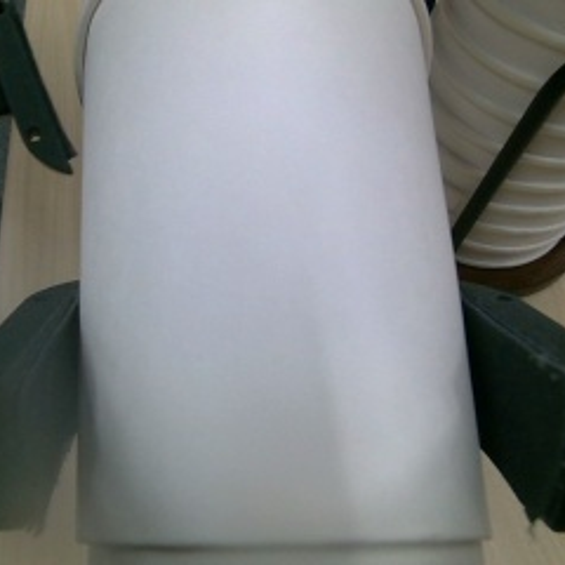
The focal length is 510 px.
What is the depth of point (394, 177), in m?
0.079
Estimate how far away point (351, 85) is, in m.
0.079
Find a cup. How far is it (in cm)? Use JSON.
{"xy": [274, 283], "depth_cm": 7.1}
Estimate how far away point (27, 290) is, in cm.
25.6
